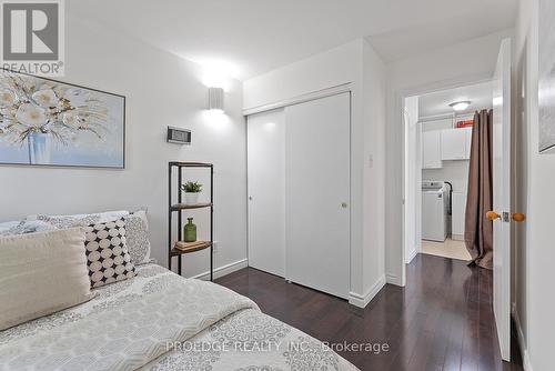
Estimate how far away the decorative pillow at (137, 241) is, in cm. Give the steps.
Edges: (135, 211), (141, 264)
Real span ≈ 37.7 cm
Span in the image = sqrt((141 - 135)^2 + (264 - 211)^2) = 53 px
Focal length ≈ 250 px
Depth = focal length * real span / span in the image = 250 * 37.7 / 53 = 177.8 cm
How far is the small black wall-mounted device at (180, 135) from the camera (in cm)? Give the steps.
Edges: (166, 134), (191, 137)
Real span ≈ 24.4 cm
Span in the image = sqrt((191 - 166)^2 + (137 - 134)^2) = 25 px
Depth = focal length * real span / span in the image = 250 * 24.4 / 25 = 244.0 cm
